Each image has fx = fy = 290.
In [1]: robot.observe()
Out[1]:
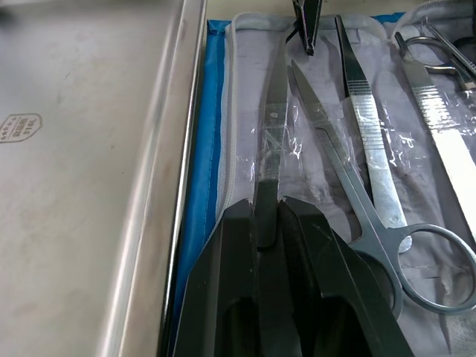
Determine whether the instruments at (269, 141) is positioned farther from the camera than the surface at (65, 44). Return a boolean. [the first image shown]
False
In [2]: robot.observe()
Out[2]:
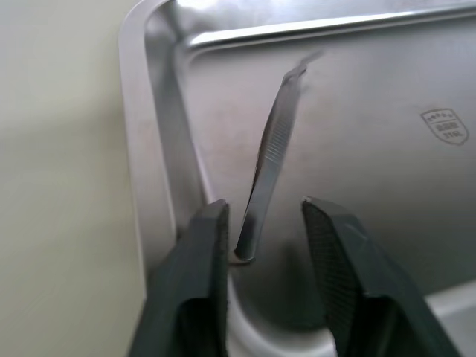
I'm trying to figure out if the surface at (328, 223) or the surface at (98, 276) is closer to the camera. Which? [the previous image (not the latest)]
The surface at (328, 223).
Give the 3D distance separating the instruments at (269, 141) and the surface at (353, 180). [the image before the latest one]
Approx. 3.5cm.
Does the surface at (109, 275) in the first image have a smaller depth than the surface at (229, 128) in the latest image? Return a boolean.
True
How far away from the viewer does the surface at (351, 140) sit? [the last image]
Approx. 13.4cm.
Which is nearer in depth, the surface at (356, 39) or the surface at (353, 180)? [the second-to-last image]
The surface at (353, 180).
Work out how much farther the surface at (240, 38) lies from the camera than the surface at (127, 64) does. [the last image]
Approx. 3.7cm.
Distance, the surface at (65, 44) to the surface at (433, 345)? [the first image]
Approx. 23.2cm.
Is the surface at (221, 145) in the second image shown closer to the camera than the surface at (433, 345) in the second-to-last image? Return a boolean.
False
